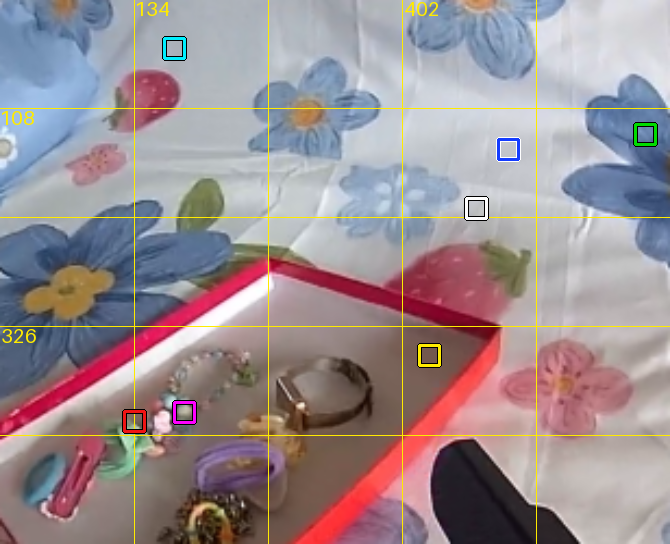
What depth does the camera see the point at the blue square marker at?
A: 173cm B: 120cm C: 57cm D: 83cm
C
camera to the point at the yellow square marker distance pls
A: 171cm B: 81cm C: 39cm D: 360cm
C
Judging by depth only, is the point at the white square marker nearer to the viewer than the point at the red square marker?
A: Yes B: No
B
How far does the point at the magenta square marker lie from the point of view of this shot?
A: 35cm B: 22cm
A
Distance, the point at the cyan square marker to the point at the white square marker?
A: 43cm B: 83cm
A
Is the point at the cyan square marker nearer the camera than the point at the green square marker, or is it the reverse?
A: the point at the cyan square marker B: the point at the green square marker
B
